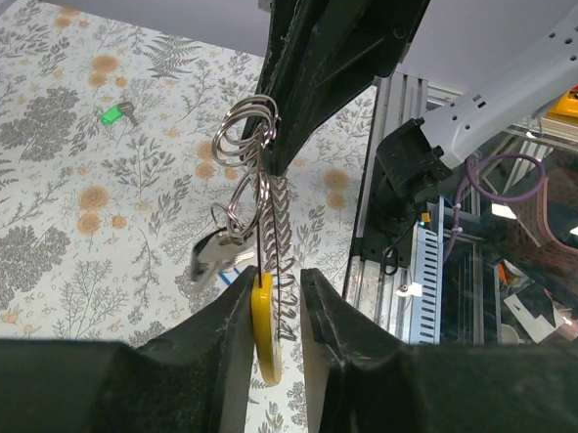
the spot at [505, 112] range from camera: 0.407m
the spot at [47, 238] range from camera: 0.490m
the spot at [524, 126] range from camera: 0.723m
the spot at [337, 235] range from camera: 0.548m
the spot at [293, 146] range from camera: 0.158m
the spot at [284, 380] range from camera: 0.439m
